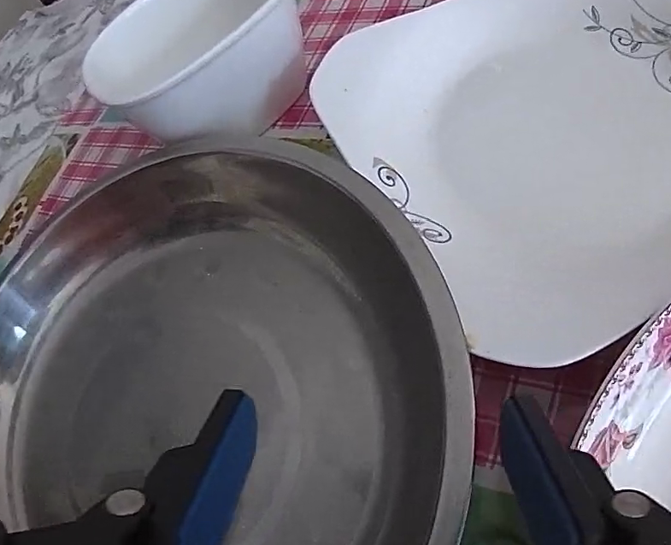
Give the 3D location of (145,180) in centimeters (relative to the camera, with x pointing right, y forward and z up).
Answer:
(-8.6, 22.5, 4.1)

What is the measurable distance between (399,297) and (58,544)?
0.394ft

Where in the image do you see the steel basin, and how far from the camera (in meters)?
(307, 372), 0.184 meters

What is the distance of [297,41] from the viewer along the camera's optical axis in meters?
0.235

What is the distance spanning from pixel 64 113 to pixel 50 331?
19.9 centimetres

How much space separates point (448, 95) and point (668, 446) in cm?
16.4

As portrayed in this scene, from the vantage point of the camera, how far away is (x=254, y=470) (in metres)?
0.173

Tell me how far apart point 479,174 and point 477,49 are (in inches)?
2.74

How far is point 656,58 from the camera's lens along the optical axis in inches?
7.29

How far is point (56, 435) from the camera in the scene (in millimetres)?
209

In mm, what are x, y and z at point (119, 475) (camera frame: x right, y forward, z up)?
(-89, 190, -82)

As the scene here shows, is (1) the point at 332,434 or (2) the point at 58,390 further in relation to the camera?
(2) the point at 58,390

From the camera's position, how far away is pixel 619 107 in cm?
18.5

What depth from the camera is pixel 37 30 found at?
1.634 ft

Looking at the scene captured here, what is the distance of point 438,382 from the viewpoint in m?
0.138

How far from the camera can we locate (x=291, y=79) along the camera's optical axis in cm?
24.2

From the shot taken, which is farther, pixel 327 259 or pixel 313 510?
pixel 327 259

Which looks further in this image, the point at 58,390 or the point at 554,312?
the point at 58,390
